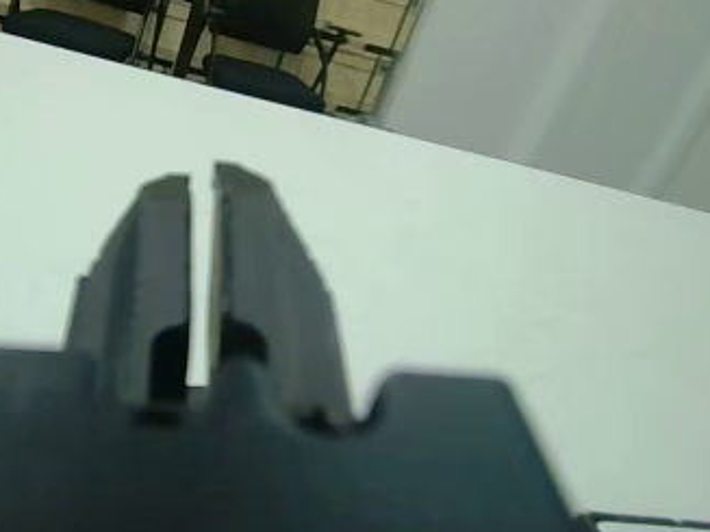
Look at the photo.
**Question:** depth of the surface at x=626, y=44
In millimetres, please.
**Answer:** 2694

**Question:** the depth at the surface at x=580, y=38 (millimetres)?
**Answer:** 2703

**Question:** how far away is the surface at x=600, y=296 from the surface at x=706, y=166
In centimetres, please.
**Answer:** 241.5

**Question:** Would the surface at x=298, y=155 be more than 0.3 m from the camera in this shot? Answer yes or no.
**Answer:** Yes.

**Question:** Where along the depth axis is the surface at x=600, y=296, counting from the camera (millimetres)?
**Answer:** 471

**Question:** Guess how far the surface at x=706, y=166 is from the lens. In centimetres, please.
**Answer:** 261.3

